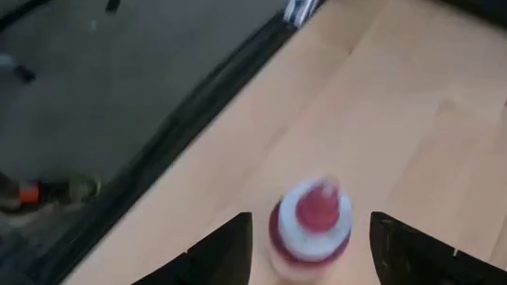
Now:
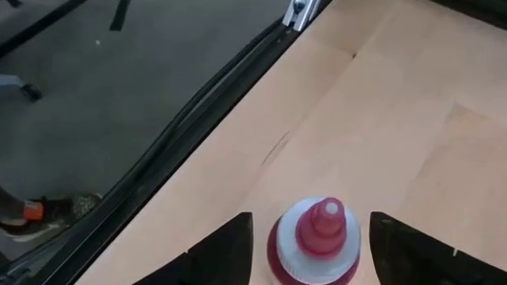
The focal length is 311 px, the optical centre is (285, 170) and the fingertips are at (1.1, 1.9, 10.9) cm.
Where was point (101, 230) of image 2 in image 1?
[103, 216]
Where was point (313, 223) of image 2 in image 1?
[312, 201]
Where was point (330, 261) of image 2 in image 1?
[325, 235]
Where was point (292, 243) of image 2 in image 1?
[292, 219]
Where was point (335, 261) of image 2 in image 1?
[329, 235]
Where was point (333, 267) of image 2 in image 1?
[327, 240]
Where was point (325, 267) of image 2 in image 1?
[320, 240]
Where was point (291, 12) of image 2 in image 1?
[292, 7]
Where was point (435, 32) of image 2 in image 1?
[431, 27]
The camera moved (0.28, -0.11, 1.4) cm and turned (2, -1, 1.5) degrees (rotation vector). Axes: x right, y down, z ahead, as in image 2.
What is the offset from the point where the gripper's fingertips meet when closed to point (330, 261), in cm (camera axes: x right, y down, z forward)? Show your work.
Match in image 1: (325, 235)
Lens distortion: small
Corrected for the turn = (325, 235) rotated by (-2, 1, -1.5) degrees = (333, 245)
Disparity in y = 245 - 261 = -16 px
Pixels from centre = 245 - 170 = 75 px
Depth = (focal length * move down - pixels from centre * move ahead) / disparity = (311 * (-0.11) - 75 * 1.4) / (-16) = (-34.21 - 105) / (-16) = -139.21 / (-16) = 8.7 cm
Right of the camera = (x - centre x) * depth / focal length = (330 - 285) * 8.7 / 311 = 1.3 cm
Down from the camera = (y - centre y) * depth / focal length = (261 - 170) * 8.7 / 311 = 2.5 cm
From the fingertips = (right, down, depth) - fingertips = (1.3, 2.5, 8.7) - (1.1, 1.9, 10.9) = (0.2, 0.6, -2.2) cm
Would closing now pinch that exact spot? yes
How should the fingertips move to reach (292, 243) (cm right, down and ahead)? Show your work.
Match in image 1: (292, 219)
Lens distortion: small
Corrected for the turn = (292, 219) rotated by (-2, 1, -1.5) degrees = (299, 230)
Disparity in y = 230 - 243 = -13 px
Pixels from centre = 230 - 170 = 60 px
Depth = (focal length * move down - pixels from centre * move ahead) / disparity = (311 * (-0.11) - 60 * 1.4) / (-13) = (-34.21 - 84) / (-13) = -118.21 / (-13) = 9.1 cm
Right of the camera = (x - centre x) * depth / focal length = (292 - 285) * 9.1 / 311 = 0.2 cm
Down from the camera = (y - centre y) * depth / focal length = (243 - 170) * 9.1 / 311 = 2.1 cm
From the fingertips = (right, down, depth) - fingertips = (0.2, 2.1, 9.1) - (1.1, 1.9, 10.9) = (-0.9, 0.2, -1.8) cm
Would closing now pinch that exact spot? yes
